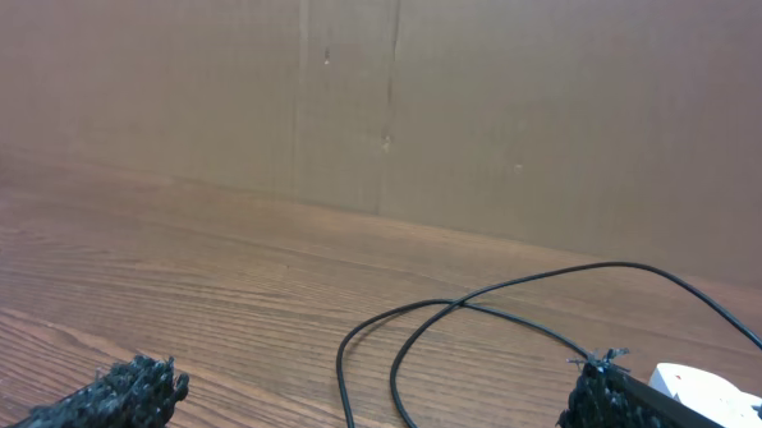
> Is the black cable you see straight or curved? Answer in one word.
Curved
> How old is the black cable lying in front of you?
I can't tell the cable's age from a photo.
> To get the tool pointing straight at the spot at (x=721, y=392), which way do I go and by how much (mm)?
That's 274 mm right and 185 mm down.
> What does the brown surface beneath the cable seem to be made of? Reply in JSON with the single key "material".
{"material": "wood"}
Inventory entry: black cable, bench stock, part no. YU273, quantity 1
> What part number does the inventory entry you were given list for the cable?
Part no. YU273
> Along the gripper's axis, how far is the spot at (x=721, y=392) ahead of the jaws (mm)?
It's 174 mm.
